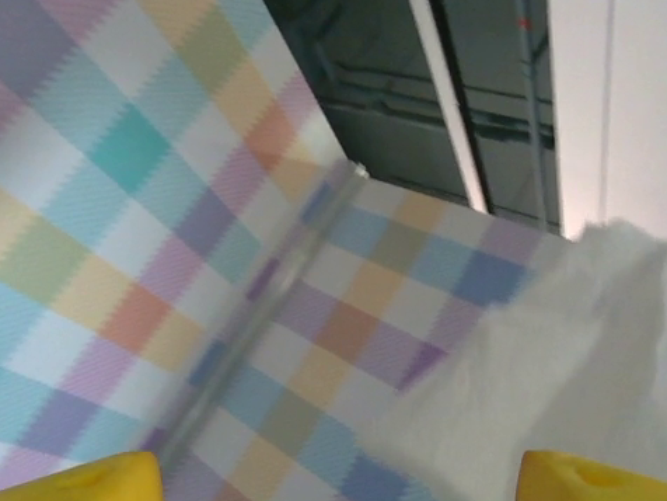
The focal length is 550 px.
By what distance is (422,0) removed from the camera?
7.344ft

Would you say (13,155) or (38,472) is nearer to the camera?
(13,155)

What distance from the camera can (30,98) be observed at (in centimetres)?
59.3

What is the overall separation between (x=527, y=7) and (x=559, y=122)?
468 mm

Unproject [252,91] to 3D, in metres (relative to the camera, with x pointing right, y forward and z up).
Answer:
(-0.121, 0.834, 0.237)

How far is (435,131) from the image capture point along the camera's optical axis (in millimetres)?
3064

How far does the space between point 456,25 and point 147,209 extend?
217.9 cm

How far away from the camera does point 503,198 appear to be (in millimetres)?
3295

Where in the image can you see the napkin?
[594,358]

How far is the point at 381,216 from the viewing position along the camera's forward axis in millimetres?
1014

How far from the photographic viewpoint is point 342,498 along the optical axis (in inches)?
31.27

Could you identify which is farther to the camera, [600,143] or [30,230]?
[600,143]

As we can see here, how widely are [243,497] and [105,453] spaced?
22.4 cm

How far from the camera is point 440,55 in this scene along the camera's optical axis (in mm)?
2458

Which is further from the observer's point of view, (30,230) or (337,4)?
(337,4)

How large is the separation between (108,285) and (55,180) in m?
0.17

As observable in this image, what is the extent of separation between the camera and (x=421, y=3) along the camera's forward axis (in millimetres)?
2249

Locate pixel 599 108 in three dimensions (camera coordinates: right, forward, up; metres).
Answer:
(1.003, 2.087, 0.533)
